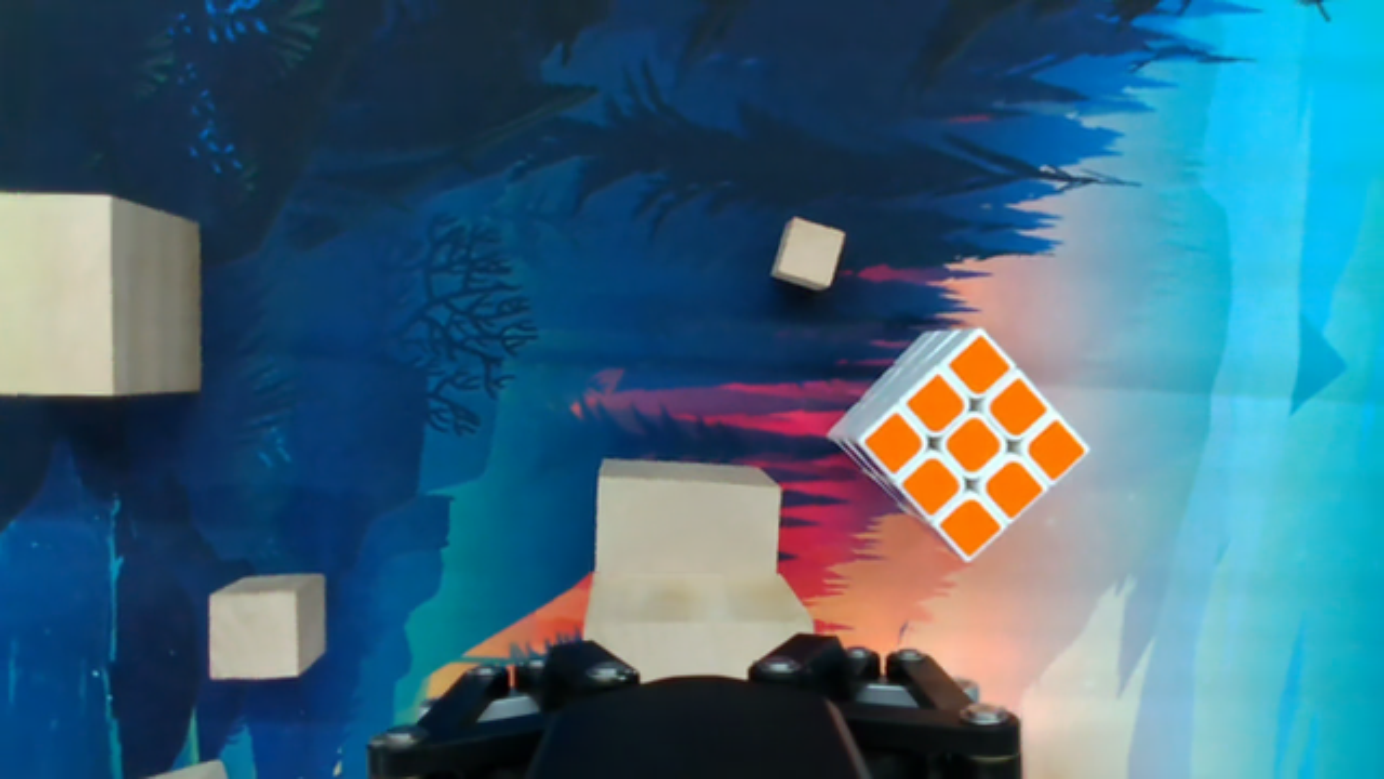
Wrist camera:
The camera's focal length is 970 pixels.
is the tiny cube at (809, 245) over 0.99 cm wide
Yes
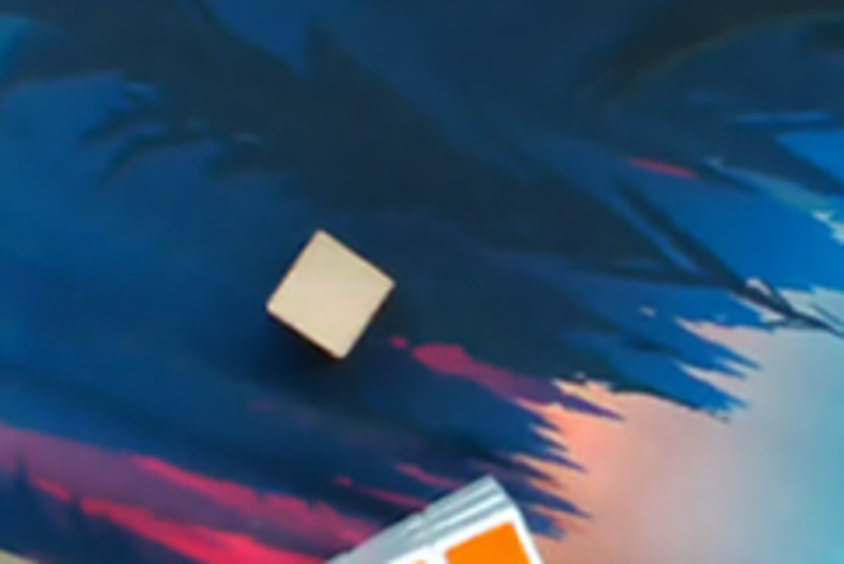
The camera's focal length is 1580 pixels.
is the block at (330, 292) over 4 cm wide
No
